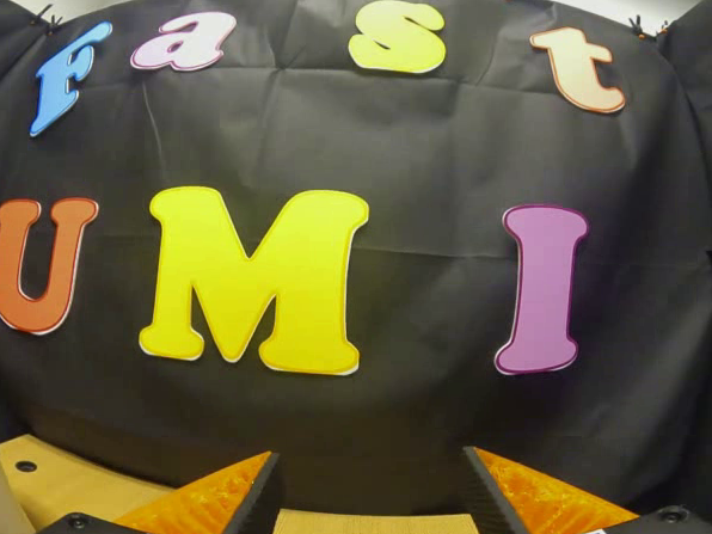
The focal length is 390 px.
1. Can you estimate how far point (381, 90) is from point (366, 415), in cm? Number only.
62.1
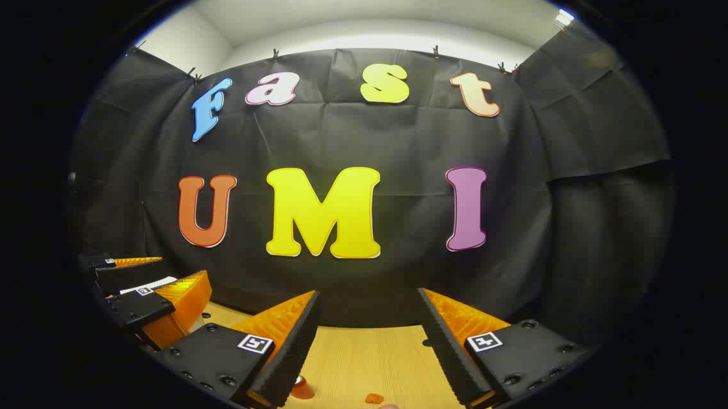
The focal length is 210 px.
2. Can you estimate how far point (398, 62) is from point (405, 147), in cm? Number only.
51.9
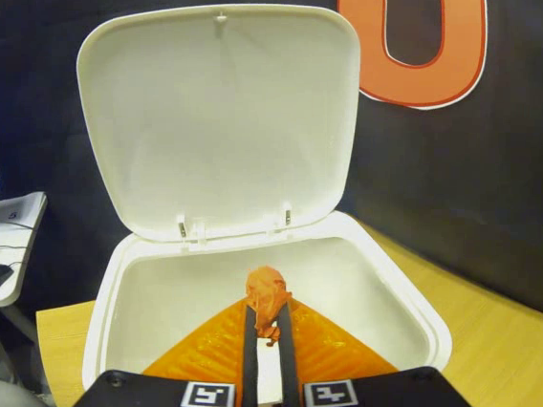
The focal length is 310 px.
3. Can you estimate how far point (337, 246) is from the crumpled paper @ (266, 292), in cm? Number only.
13.2
